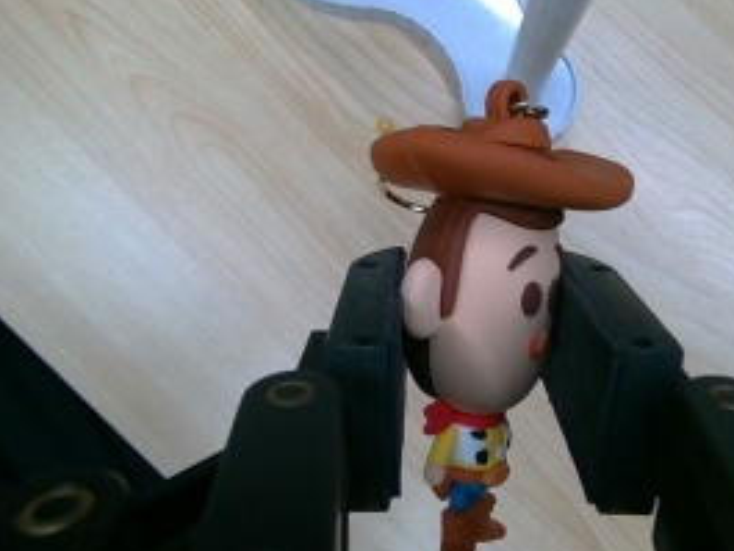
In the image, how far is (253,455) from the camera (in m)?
0.062

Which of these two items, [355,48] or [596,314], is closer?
[596,314]

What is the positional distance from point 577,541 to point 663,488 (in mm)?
270

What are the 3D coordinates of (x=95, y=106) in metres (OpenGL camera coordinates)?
(-0.140, 0.088, -0.329)

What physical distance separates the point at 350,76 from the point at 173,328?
0.160 metres

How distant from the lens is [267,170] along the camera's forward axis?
320 mm

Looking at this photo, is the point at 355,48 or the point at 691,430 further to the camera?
the point at 355,48

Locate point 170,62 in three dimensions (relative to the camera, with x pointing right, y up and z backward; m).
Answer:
(-0.101, 0.111, -0.325)

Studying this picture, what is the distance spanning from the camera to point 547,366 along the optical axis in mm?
97

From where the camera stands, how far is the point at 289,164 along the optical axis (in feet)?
1.046

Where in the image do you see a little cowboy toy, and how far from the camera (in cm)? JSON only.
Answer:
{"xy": [486, 322], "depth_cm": 8.5}

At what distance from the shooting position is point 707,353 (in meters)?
0.297

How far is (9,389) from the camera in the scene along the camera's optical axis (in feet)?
1.248

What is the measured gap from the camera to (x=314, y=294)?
317 mm

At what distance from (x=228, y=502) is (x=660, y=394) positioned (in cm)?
5.2

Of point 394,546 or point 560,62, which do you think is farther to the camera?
point 394,546

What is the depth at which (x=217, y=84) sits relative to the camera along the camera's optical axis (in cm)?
32.3

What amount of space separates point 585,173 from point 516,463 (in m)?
0.260
